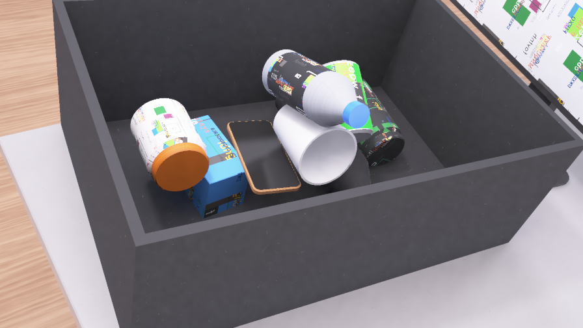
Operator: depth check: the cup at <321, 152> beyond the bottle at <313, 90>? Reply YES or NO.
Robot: YES
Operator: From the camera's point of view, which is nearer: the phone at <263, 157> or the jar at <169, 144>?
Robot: jar
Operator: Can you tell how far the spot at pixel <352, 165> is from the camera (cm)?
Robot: 86.8
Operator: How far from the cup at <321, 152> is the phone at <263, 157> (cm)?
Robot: 8.2
